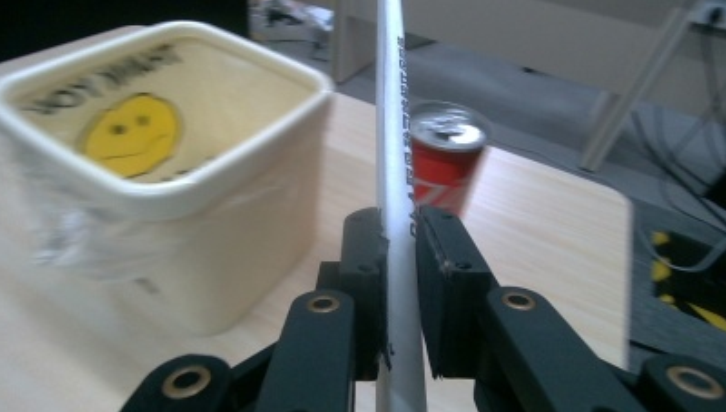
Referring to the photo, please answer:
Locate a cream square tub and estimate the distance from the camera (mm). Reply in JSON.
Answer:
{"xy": [160, 164], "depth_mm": 343}

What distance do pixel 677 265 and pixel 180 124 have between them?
1500mm

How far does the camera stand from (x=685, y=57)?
124.2 cm

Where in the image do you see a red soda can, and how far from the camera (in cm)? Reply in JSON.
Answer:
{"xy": [443, 160], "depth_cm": 23.0}

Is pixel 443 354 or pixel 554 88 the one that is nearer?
pixel 443 354

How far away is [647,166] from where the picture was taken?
164.9cm

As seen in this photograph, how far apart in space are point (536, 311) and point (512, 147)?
1721 mm

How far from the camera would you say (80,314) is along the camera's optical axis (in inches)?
11.29

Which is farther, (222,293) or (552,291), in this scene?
(552,291)

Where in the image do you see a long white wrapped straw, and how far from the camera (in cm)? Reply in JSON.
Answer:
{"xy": [396, 175], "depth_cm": 12.2}

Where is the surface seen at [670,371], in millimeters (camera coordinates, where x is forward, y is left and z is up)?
(53, -42, -23)

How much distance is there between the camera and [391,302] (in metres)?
0.09

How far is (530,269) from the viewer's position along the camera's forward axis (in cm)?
35.6

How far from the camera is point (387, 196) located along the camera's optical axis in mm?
115

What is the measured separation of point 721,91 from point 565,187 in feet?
4.06

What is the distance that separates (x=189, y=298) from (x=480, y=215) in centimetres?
27.9

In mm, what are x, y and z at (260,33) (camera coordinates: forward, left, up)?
(2196, 571, 959)

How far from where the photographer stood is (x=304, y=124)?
23.9 cm

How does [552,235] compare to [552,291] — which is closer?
[552,291]

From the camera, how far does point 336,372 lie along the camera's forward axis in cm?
5.3
